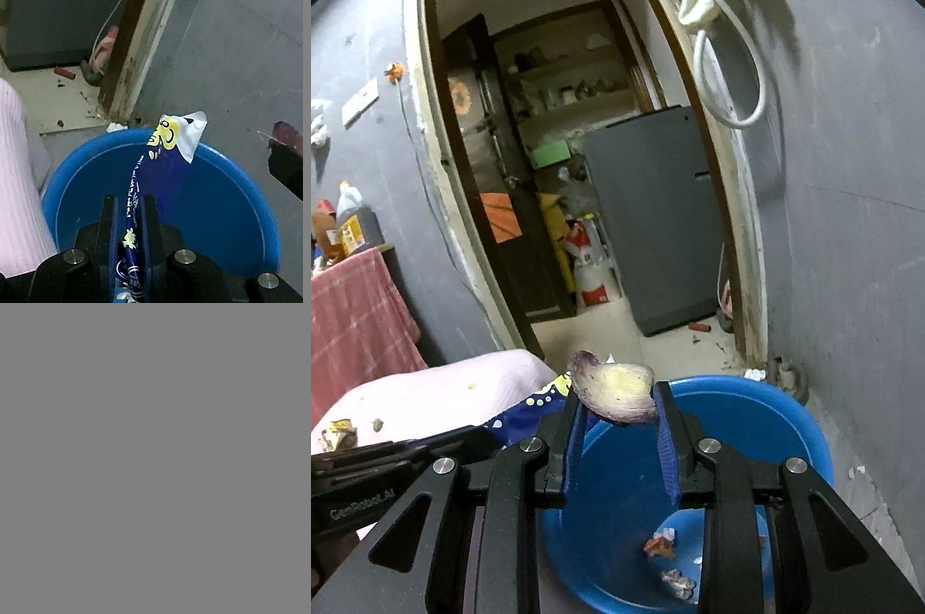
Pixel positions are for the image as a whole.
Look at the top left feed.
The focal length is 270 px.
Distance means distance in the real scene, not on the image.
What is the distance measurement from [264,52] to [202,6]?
25.5 cm

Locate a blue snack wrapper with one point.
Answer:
[160, 158]

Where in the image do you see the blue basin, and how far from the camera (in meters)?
(235, 190), 0.352 meters

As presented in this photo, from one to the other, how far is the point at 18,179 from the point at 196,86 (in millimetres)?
726

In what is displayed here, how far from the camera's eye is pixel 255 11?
0.59 m

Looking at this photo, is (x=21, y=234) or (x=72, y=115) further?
(x=72, y=115)

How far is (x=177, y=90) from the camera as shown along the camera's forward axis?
0.89 metres

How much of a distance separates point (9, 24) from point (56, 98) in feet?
1.14

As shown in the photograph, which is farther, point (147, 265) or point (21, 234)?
point (21, 234)

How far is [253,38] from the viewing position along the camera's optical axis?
0.62 m

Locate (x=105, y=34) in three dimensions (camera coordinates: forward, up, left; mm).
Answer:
(1075, 499, 192)

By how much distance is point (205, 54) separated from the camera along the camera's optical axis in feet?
2.49

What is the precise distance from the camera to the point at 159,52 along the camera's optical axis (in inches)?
32.55

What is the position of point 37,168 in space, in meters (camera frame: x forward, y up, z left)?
(0.269, -0.020, 0.119)

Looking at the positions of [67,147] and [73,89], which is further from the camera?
[73,89]

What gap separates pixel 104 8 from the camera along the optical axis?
3.255 feet

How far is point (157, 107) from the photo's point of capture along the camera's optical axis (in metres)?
0.99

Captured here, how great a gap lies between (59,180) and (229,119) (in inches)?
22.49

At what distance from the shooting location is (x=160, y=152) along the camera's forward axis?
0.16 metres
